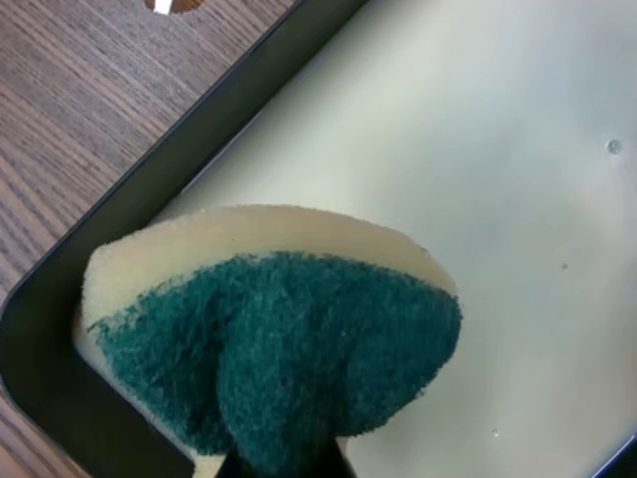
Pick the nearer of pixel <234, 98> and pixel <575, 311>.
(A) pixel <234, 98>
(B) pixel <575, 311>

A

What is the distance between the camera and pixel <42, 344>?
(A) 6.4 inches
(B) 30.4 inches
(C) 2.9 inches
(D) 13.9 inches

A

How far away does pixel <636, 316> sit from the point where this was shot?
(A) 4.3 inches
(B) 14.3 inches
(C) 7.8 inches

C

Please estimate how far pixel <0, 229> lies from pixel <42, 344>.
(A) 0.5 inches
(B) 1.0 inches
(C) 0.3 inches
(D) 1.8 inches

D

